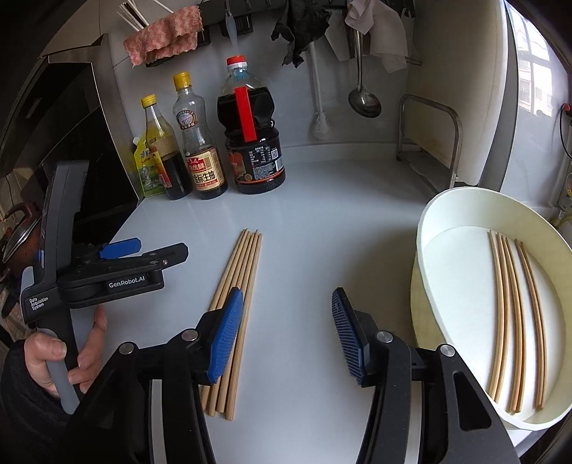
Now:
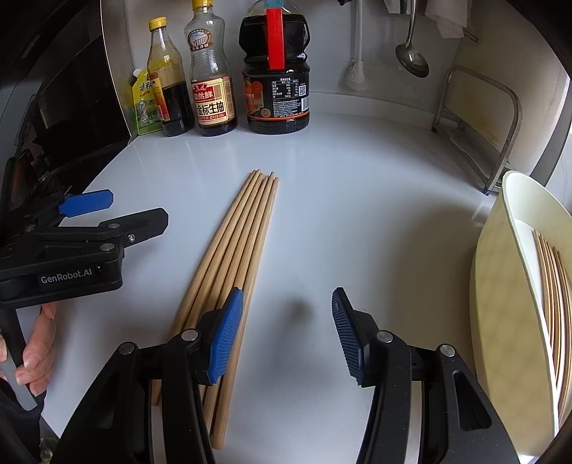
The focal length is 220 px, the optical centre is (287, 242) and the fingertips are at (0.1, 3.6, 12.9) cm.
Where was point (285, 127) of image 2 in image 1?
[266, 187]
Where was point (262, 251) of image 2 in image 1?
[253, 289]
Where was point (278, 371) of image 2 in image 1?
[278, 377]
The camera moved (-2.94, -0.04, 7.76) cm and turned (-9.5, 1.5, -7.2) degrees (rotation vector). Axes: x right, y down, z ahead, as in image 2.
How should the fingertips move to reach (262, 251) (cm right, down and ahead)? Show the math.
Match in image 1: (253, 289)
Lens distortion: too large to triangulate
Depth by eye: about 17.2 cm
Right of the camera = (x - centre x) * depth / focal length = (262 - 287) * 17.2 / 220 = -2.0 cm
Down from the camera = (y - centre y) * depth / focal length = (251 - 242) * 17.2 / 220 = 0.7 cm
From the fingertips = (right, down, depth) - fingertips = (-2.0, 0.7, 17.2) - (0.1, 3.6, 12.9) = (-2.1, -2.9, 4.3) cm
Between the fingers? no
